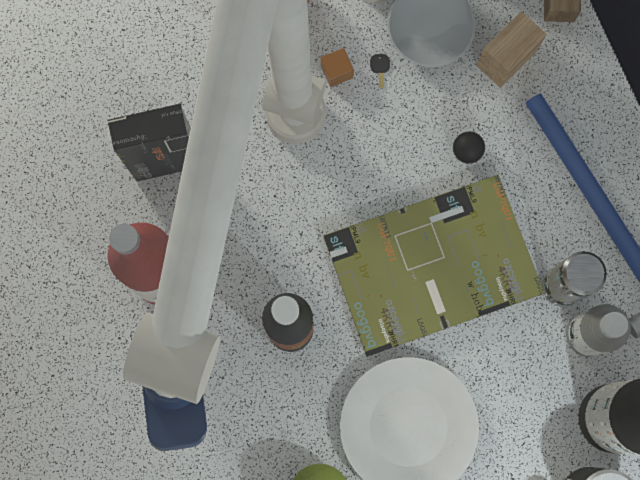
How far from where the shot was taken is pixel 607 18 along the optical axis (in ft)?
6.965

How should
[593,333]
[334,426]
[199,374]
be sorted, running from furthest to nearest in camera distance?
1. [334,426]
2. [593,333]
3. [199,374]

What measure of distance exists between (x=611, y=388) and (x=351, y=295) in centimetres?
34.3

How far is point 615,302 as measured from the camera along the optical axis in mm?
1462

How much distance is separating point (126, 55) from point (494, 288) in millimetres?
583

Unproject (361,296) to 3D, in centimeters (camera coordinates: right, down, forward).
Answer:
(5.4, 7.3, 144.7)

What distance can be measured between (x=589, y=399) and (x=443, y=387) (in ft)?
0.598

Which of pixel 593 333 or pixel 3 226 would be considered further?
pixel 3 226

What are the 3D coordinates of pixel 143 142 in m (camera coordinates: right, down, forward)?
(-0.208, -0.115, 1.321)

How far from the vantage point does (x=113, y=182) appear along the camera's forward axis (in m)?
1.489

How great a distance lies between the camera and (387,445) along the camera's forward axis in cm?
142.7

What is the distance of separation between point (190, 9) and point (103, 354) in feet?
1.577

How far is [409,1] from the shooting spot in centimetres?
151.7

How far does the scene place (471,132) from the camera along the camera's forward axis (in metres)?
1.465

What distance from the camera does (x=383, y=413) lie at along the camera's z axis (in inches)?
56.44

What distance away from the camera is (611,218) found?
1.455m

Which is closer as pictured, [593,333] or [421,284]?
[593,333]
